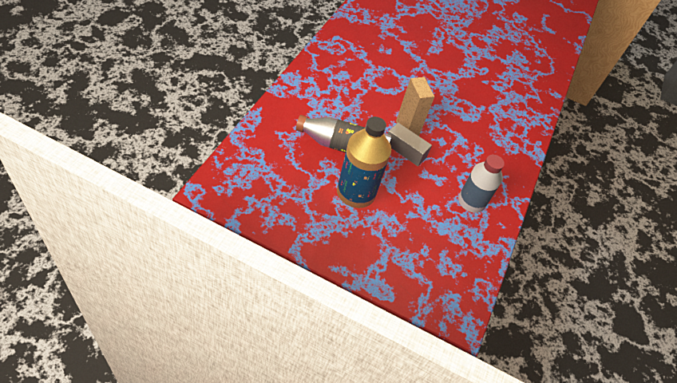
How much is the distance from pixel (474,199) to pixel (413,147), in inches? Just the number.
5.7
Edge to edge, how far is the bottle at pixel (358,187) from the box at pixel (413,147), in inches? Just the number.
3.6
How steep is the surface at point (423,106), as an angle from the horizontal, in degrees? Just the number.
90
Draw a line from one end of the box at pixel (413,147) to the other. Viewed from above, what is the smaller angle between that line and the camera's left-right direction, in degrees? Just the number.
39
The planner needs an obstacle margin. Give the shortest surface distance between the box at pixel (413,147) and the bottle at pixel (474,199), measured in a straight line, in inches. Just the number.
3.6
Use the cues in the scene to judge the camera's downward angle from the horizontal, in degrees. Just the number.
53
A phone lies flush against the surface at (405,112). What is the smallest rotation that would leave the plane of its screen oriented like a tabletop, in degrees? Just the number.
90
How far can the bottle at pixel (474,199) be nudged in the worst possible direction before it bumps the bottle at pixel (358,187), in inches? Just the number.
6.0
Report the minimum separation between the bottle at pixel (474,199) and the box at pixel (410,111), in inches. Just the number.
5.4
